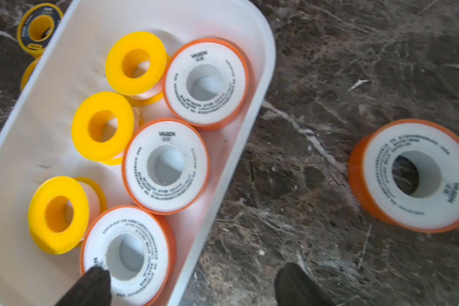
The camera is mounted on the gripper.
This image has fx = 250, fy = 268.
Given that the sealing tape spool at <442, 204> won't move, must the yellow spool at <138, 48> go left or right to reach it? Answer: right
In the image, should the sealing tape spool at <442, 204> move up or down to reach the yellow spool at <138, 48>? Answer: up
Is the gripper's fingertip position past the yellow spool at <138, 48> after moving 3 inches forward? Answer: no
